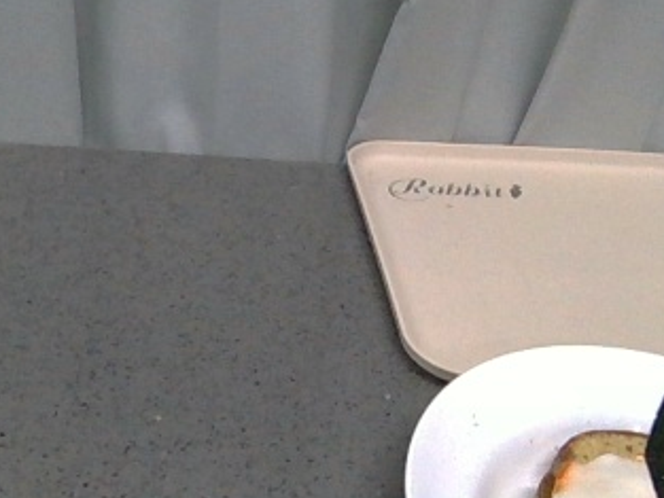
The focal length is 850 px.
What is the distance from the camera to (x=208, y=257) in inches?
21.07

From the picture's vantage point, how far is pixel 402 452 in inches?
16.31

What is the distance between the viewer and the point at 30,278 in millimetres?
488

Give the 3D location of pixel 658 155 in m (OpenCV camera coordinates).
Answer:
(0.259, -0.075, 0.721)

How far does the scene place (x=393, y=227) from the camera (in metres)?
0.593

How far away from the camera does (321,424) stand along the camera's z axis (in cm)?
42.1

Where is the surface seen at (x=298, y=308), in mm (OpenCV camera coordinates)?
(-21, 35, 501)

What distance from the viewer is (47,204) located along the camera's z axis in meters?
0.565

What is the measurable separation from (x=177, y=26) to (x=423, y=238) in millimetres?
227

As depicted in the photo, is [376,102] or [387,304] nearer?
[387,304]

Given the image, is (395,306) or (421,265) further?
(421,265)

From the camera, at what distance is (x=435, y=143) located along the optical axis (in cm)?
68.3

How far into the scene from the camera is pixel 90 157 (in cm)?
63.0

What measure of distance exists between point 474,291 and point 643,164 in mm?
256

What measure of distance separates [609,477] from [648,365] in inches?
4.09

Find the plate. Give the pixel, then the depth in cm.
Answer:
(476,463), 38.6 cm

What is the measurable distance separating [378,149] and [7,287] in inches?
12.15
